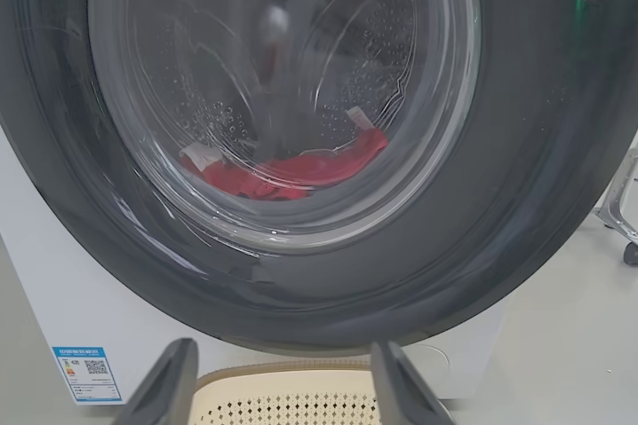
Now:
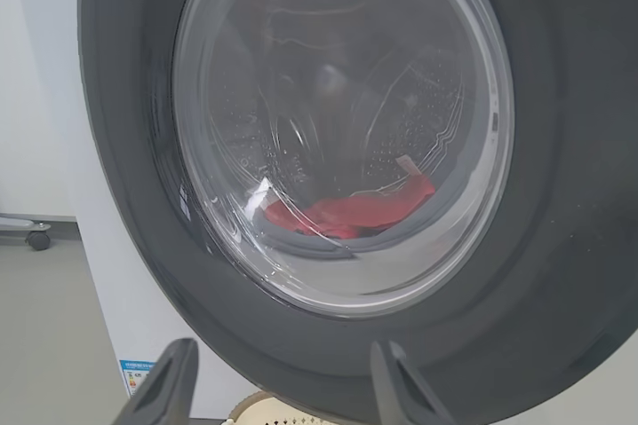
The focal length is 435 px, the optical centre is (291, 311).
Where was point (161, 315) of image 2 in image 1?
[94, 295]
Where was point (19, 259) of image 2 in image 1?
out of view
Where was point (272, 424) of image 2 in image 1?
[225, 406]
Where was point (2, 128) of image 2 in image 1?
out of view
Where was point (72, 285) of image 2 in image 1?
[6, 266]
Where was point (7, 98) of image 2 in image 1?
out of view
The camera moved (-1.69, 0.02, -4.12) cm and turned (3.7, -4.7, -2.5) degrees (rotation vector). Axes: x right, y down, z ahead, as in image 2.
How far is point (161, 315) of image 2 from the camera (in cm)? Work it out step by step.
Match in image 1: (94, 295)
Lens distortion: small
Without the rotation = (94, 295) rotated by (-3.7, 4.7, 2.5) degrees = (136, 316)
Disparity in x = 136 - 161 = -25 px
Pixels from centre = 136 - 291 = -155 px
Depth = (focal length * move right - pixels from centre * move ahead) / disparity = (435 * (-1.69) - (-155) * (-4.12)) / (-25) = (-735.15 - 638.6) / (-25) = -1373.75 / (-25) = 55.0 cm
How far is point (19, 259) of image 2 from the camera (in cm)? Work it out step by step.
Match in image 1: out of view, so can't triangulate
Depth by eye ≈ 112.6 cm
